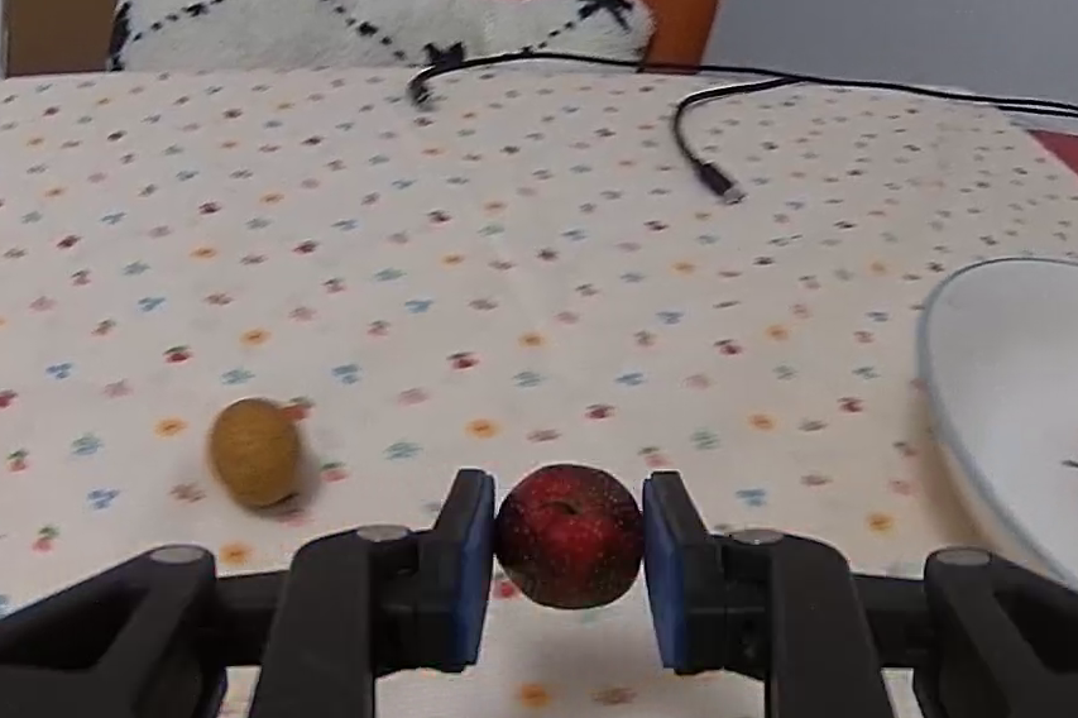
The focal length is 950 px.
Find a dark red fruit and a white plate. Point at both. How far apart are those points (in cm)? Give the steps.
Dark red fruit: pixel (571, 536), depth ≈ 13.7 cm
White plate: pixel (1021, 343), depth ≈ 31.7 cm
Gap in the image plane ≈ 16.4 cm
Depth gap = 31.7 - 13.7 = 18.0 cm
Distance = √(gap in the image plane² + depth gap²) = √(16.4² + 18.0²) = 24.4 cm
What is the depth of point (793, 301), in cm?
34.8
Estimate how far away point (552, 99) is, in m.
0.476
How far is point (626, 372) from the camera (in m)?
0.299
